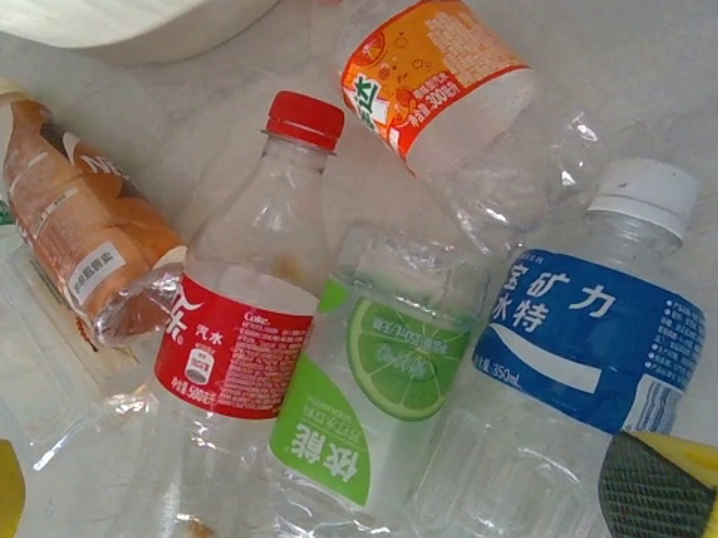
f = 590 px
Please compute the straight-line distance between the red label at (227, 356) and the orange-labelled bottle at (102, 240).
About 7.5 cm.
Would the red label at (227, 356) go between two walls 3 cm apart?
No.
Give me the depth of the red label at (227, 356).
About 22.3 cm.
